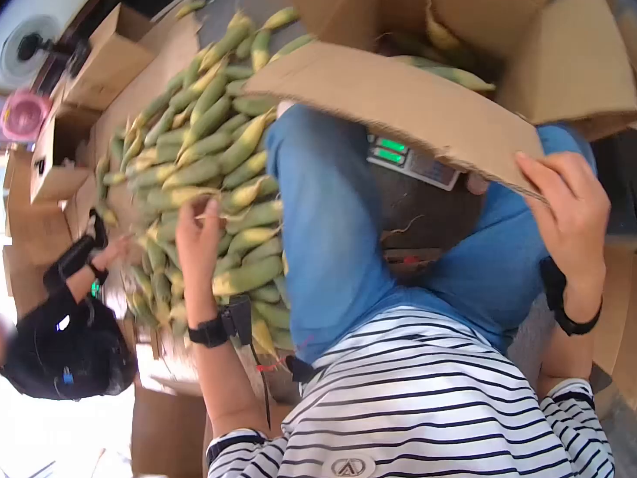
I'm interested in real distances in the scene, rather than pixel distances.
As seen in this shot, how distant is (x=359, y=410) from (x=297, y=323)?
0.19 meters

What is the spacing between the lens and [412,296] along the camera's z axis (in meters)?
0.38

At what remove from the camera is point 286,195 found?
28.9 centimetres

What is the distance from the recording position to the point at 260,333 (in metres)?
0.70

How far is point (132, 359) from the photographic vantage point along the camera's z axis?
29.77 inches

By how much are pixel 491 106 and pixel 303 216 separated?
244 mm

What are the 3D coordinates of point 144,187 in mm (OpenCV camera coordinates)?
(-606, -189, 779)

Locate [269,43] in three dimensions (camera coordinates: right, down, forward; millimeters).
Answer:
(-170, -670, 720)

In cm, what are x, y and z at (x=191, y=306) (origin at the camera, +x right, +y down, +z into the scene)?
(-16.3, 8.4, 30.5)

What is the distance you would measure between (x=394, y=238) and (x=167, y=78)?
4.010 feet

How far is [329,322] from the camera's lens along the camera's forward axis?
1.133 ft

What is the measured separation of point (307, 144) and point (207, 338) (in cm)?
26.4

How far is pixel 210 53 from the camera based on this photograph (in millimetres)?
702

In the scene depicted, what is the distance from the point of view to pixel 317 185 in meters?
0.27

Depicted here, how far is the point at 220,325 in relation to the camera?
1.068 feet

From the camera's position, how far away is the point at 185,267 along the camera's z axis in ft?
1.01
